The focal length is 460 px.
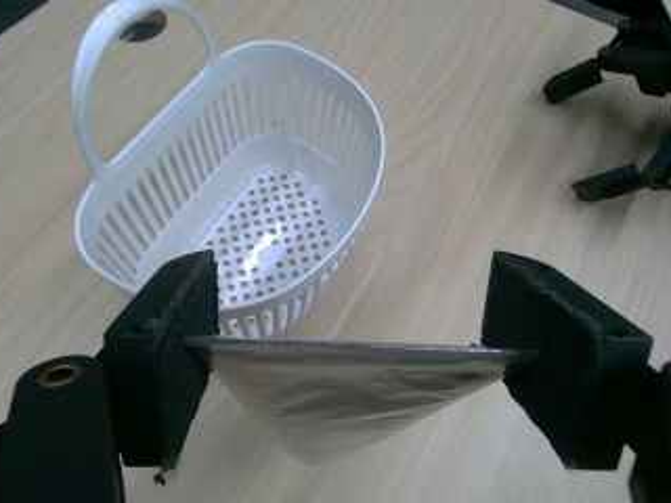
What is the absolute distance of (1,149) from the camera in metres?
0.320

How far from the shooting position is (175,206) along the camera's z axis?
269 mm

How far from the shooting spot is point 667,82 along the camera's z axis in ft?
1.065

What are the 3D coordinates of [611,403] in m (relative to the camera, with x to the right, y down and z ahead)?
(0.042, 0.023, 0.071)

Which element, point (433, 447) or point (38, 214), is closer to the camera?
point (433, 447)

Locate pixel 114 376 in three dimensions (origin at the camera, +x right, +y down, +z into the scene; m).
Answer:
(-0.034, 0.019, 0.067)

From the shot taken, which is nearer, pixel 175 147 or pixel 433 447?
pixel 175 147

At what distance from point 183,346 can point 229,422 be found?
20.0cm

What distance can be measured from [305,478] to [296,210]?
169 mm

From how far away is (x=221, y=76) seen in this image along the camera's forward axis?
24.6cm

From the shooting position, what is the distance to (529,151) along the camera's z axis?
36.5 cm

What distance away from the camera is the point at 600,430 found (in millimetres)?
72

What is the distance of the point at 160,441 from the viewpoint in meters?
0.070

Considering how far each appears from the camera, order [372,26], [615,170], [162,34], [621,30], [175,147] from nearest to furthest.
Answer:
[175,147] < [615,170] < [621,30] < [162,34] < [372,26]

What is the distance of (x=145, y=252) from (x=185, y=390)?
8.02 inches

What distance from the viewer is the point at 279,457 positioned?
0.822ft

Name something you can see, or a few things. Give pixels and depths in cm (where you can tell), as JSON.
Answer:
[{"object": "basket", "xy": [361, 116], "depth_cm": 24.7}, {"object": "pouch", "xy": [340, 403]}]

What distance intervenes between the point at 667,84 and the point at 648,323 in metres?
0.166
